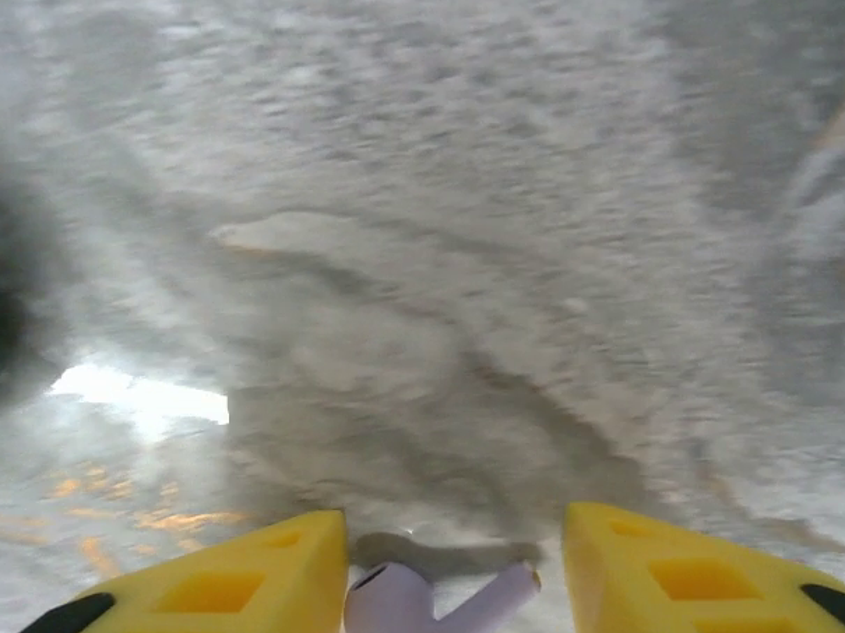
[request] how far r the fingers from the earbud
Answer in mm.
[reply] ~17 mm
